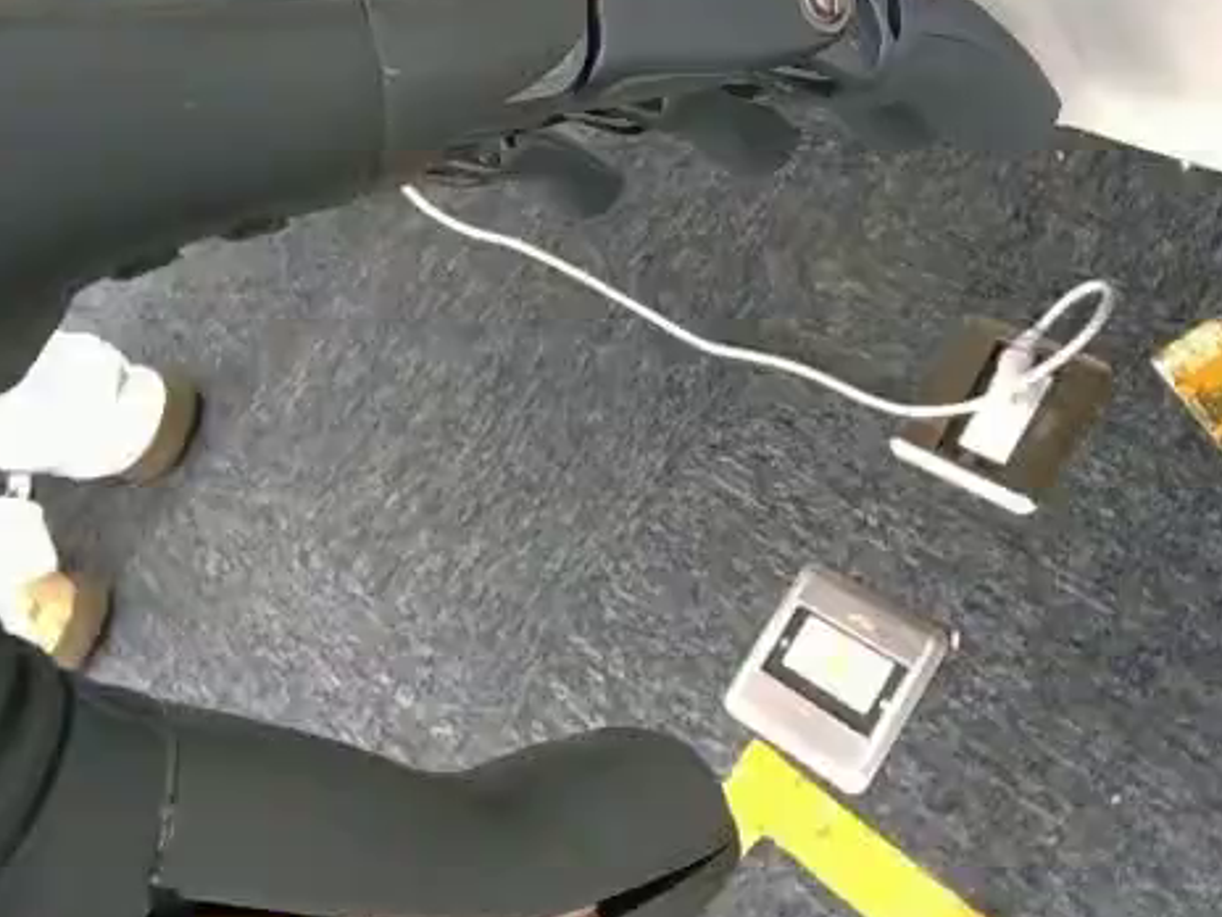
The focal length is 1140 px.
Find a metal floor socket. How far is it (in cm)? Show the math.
Position in the image: (830, 681)
Endpoints: (787, 754), (881, 602)
Size in the image = sqrt((881 - 787)^2 + (754 - 602)^2) = 179 px
Actual size ≈ 10.2 cm
Distance = focal length * actual size / size in the image = 1140 * 10.2 / 179 = 65.0 cm
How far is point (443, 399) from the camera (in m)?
0.878
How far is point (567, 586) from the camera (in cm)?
75.9
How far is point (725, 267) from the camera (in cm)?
81.2
